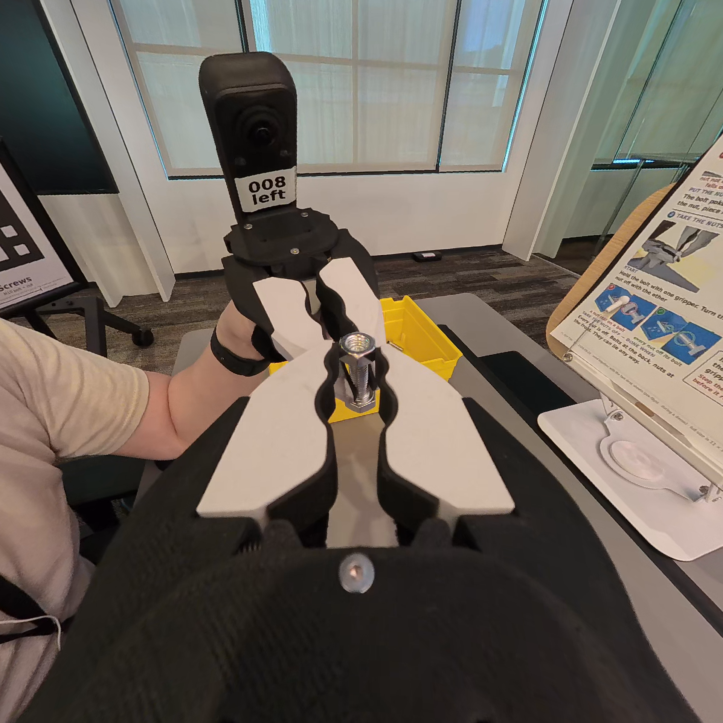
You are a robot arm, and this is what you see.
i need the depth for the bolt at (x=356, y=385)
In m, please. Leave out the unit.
0.15

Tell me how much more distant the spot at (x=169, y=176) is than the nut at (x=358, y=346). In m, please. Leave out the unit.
2.14

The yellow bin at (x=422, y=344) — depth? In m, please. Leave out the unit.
0.58

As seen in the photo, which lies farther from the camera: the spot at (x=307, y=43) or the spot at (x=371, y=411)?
spot at (x=307, y=43)

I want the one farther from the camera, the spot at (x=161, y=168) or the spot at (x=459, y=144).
spot at (x=459, y=144)

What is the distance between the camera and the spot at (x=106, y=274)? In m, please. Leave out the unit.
2.24

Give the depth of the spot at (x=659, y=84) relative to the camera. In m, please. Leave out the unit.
2.94

